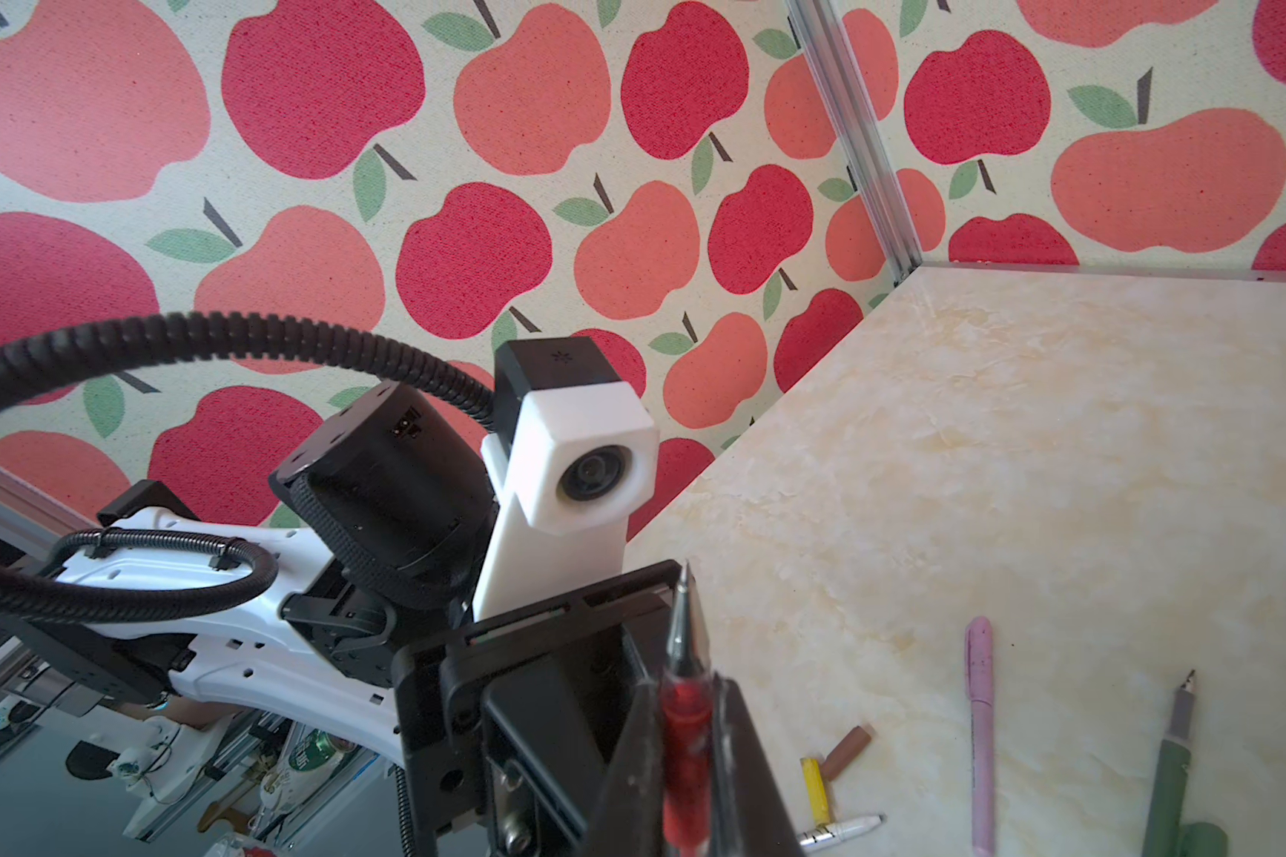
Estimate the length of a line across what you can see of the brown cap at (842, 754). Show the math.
Actual size ~ 4.4 cm
Endpoints: (822, 777), (866, 730)
Apparent size = sqrt((866 - 822)**2 + (777 - 730)**2) = 64 px
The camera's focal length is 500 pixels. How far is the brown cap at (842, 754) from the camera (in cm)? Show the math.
Depth = focal length * actual size / apparent size = 500 * 4.4 / 64 = 34.4 cm
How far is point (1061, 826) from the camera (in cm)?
28.1
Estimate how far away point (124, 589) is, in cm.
26.9
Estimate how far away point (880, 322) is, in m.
0.727
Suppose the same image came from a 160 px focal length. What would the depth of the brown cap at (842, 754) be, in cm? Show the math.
Depth = focal length * actual size / apparent size = 160 * 4.4 / 64 = 11.0 cm
